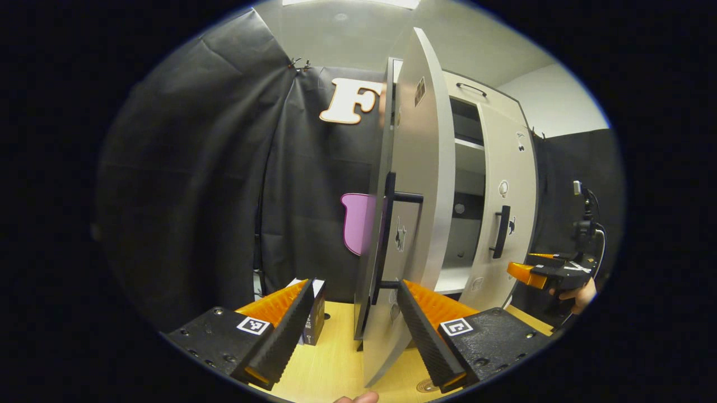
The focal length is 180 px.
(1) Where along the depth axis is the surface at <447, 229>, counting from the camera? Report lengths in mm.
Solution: 113 mm.
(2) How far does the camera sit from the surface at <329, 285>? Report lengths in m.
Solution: 0.684 m.
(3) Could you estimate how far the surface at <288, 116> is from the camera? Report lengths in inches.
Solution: 24.1 in.
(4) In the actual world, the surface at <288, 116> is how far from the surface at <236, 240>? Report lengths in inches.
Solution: 22.5 in.
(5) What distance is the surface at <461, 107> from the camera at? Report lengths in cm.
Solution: 40.5 cm.
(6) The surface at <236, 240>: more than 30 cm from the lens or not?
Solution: Yes.
